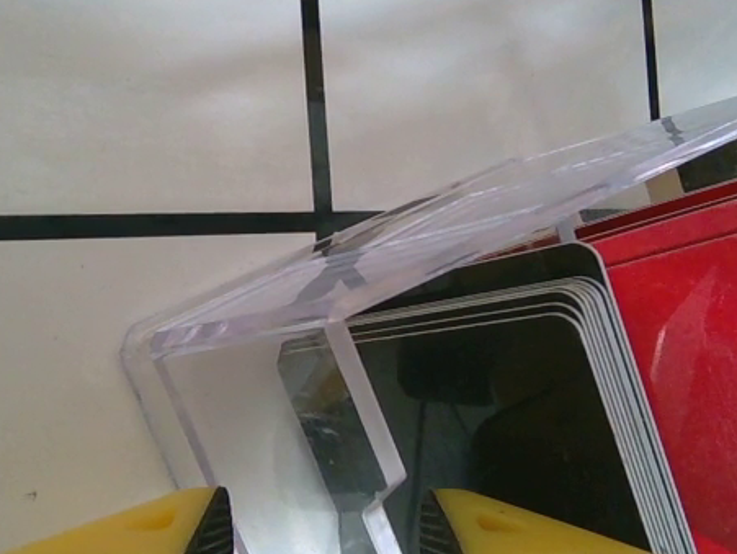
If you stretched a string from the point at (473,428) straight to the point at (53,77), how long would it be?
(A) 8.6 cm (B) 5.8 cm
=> (A) 8.6 cm
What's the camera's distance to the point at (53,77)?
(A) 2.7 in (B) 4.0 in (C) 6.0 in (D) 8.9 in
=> (B) 4.0 in
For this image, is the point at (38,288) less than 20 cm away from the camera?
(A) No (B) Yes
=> (B) Yes
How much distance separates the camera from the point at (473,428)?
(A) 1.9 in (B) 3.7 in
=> (B) 3.7 in
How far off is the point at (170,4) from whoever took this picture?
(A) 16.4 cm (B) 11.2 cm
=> (B) 11.2 cm
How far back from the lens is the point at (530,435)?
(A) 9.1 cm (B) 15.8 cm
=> (A) 9.1 cm
